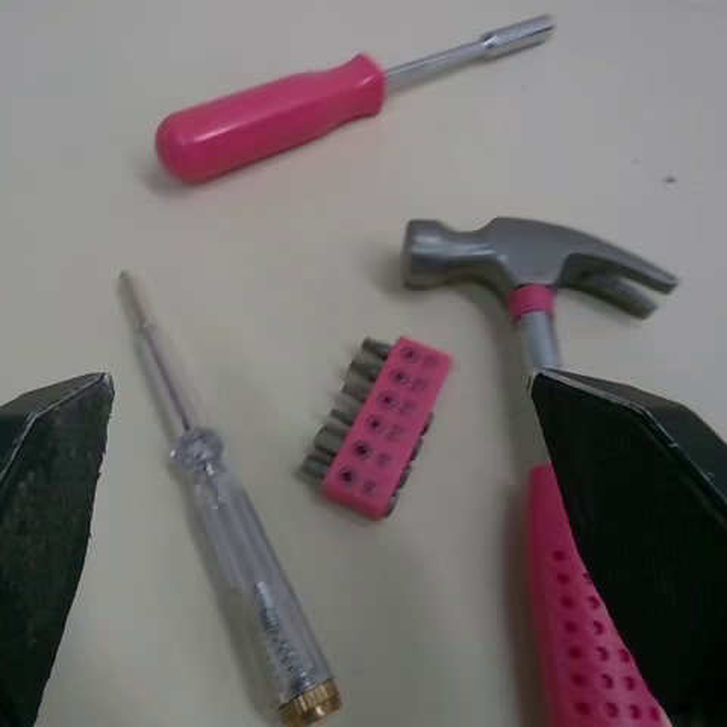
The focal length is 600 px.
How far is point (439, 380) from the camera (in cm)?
16.3
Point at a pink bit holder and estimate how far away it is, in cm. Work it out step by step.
Location: (380, 429)
Edge pixels: (339, 505), (414, 341)
Size in pixels = √((414 − 339)² + (505 − 341)²) = 180 px
Real size ≈ 5.0 cm
Distance from the camera = focal length × real size / size in pixels = 600 × 5.0 / 180 = 16.7 cm
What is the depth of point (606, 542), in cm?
7.7
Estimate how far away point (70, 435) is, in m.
0.082
